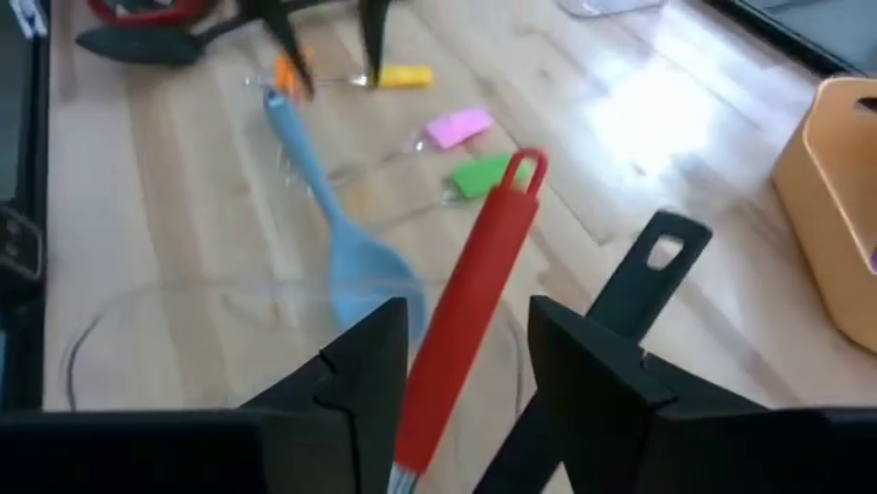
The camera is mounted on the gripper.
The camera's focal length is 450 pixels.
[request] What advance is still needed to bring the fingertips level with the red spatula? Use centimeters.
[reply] 6.0
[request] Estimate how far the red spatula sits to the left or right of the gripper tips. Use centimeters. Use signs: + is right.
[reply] -0.2
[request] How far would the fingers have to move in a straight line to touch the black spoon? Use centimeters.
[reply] 10.4
